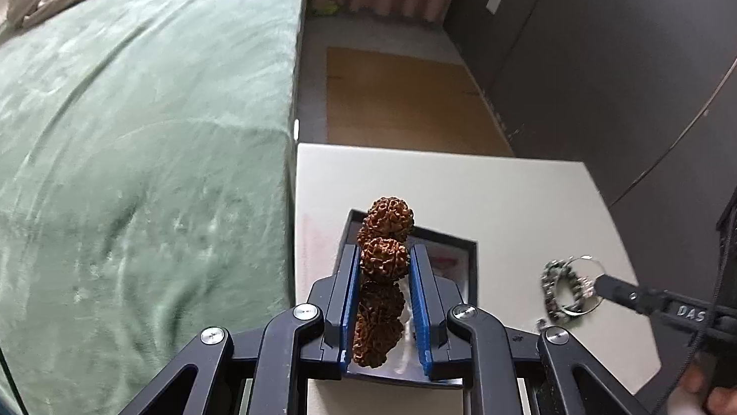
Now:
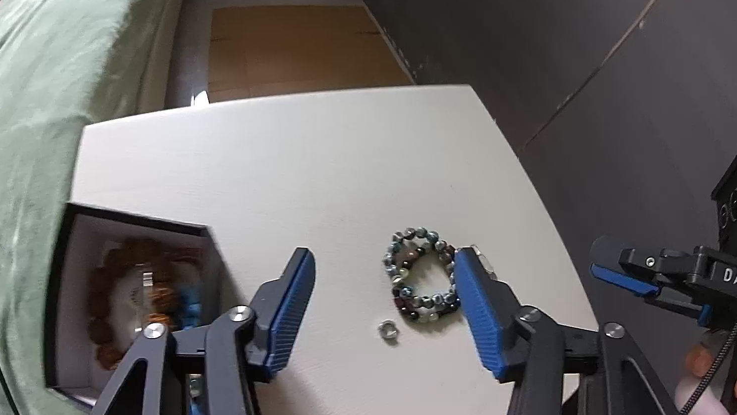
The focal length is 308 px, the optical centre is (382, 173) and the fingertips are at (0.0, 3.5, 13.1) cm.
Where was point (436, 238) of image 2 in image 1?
[570, 268]
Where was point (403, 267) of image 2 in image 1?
[551, 285]
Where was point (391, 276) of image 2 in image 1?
[545, 290]
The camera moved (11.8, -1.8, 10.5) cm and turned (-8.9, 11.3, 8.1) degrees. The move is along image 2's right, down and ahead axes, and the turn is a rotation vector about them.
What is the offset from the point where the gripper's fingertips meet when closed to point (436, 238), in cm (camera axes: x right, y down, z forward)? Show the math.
In image 1: (570, 268)
Lens distortion: too large to triangulate
Estimated depth ≈ 22.9 cm
Right of the camera ≈ 4.1 cm
Down from the camera ≈ 5.0 cm
Offset = (right, down, depth) - fingertips = (4.1, 5.0, 22.9) - (0.0, 3.5, 13.1) = (4.1, 1.5, 9.8) cm
Between the fingers? no
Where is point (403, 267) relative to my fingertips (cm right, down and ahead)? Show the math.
In image 1: (551, 285)
Lens distortion: too large to triangulate
Estimated depth ≈ 21.8 cm
Right of the camera ≈ 1.5 cm
Down from the camera ≈ 6.9 cm
Offset = (right, down, depth) - fingertips = (1.5, 6.9, 21.8) - (0.0, 3.5, 13.1) = (1.5, 3.4, 8.7) cm
Between the fingers? no
